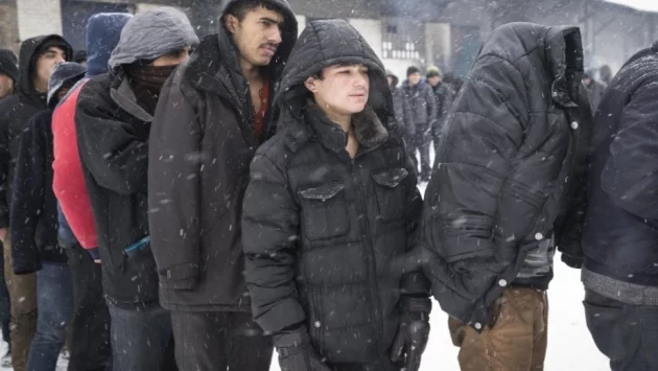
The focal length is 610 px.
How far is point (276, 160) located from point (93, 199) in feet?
2.83

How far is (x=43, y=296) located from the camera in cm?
306

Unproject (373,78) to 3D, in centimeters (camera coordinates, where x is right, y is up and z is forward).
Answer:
(16, 39, 221)

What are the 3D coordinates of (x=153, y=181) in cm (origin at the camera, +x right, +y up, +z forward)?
(-62, 1, 216)

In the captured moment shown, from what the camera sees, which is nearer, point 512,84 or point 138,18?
point 512,84

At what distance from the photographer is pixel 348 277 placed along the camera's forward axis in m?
2.00

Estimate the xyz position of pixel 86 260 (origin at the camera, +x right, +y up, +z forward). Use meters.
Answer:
(-1.10, -0.34, 2.77)

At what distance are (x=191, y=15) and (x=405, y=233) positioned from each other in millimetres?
14107

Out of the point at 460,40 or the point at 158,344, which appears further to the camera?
the point at 460,40

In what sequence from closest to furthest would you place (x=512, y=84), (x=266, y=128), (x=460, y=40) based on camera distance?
1. (x=512, y=84)
2. (x=266, y=128)
3. (x=460, y=40)

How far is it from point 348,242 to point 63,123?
1358mm

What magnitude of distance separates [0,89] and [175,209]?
112 inches

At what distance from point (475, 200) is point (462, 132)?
9.0 inches

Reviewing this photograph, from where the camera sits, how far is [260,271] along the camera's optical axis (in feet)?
6.47

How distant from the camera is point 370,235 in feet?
6.69

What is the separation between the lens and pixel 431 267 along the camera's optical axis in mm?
2082

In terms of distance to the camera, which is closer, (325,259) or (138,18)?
(325,259)

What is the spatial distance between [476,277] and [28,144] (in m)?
2.33

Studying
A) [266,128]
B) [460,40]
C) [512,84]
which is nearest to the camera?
[512,84]

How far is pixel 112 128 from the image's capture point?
90.0 inches

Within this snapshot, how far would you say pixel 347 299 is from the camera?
2008 millimetres

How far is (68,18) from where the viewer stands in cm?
1484

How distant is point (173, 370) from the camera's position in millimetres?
2568
